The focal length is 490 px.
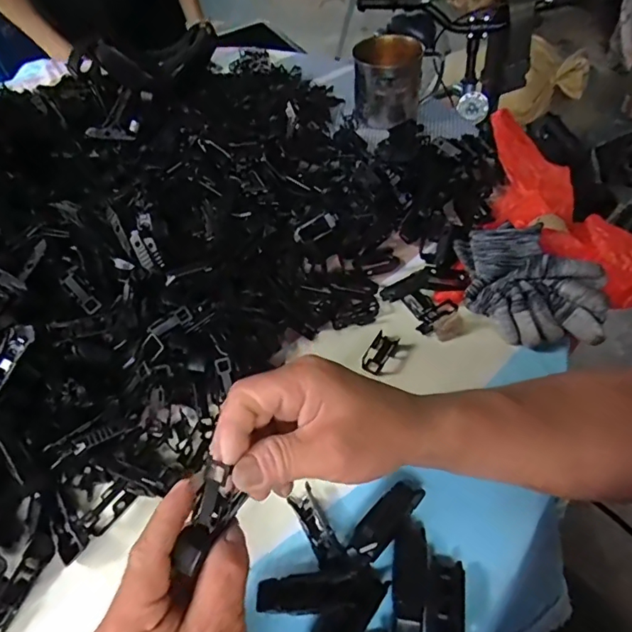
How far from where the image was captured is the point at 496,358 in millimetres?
442

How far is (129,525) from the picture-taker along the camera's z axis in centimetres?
36.4

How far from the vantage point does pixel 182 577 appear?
0.853 ft

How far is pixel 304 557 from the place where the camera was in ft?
1.12

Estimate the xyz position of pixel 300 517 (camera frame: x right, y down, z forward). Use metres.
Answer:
(-0.011, 0.144, 0.354)

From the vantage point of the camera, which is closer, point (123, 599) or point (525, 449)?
point (123, 599)

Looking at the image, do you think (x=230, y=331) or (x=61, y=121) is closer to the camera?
(x=230, y=331)

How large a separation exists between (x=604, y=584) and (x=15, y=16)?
5.785 ft

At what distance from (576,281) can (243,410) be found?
30.9 centimetres

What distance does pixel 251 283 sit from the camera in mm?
477

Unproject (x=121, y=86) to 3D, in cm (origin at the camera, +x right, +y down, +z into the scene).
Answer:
(-28.2, -33.3, 71.7)

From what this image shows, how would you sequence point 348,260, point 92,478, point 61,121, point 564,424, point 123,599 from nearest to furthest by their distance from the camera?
point 123,599 → point 564,424 → point 92,478 → point 348,260 → point 61,121

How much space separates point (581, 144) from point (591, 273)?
0.80 meters

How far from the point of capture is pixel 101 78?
75.4 centimetres

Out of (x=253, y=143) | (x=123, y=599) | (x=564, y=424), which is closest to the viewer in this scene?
(x=123, y=599)

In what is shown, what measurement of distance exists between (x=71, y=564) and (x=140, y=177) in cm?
41.9

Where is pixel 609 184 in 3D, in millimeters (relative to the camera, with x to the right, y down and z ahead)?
(612, -275, 1032)

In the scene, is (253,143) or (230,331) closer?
(230,331)

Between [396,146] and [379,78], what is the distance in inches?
4.18

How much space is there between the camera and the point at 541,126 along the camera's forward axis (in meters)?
1.09

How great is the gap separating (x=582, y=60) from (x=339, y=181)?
80.82 inches

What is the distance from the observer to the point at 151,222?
478 millimetres

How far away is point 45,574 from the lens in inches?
13.71
